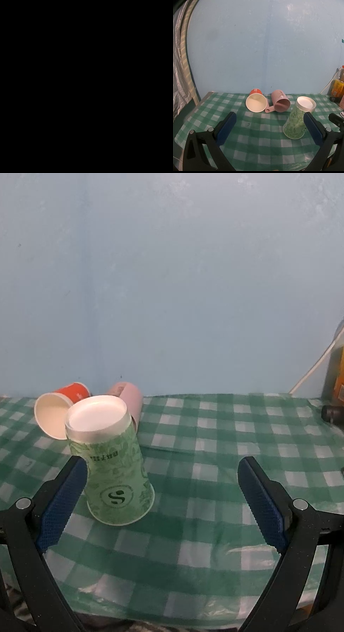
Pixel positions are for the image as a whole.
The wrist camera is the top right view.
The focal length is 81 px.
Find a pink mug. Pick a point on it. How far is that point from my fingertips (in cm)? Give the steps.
Where the fingertips would meet: at (269, 109), depth ≈ 13.1 cm
Pink mug: at (280, 103), depth ≈ 36.7 cm
Forward = object depth - fingertip depth = 36.7 - 13.1 = 23.6 cm
Right of the fingertips ≈ 5.0 cm
Down from the fingertips ≈ 3.4 cm
Total distance = √(forward² + right² + down²) = √(23.6² + 5.0² + 3.4²) = 24.4 cm
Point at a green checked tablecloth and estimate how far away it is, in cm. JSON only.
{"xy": [257, 131], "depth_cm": 24.9}
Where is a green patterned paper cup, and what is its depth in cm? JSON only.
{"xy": [296, 121], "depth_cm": 20.6}
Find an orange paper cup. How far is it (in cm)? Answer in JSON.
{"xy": [256, 102], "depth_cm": 37.1}
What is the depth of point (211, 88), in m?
0.432
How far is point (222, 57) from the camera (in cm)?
36.5
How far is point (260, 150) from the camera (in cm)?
18.6
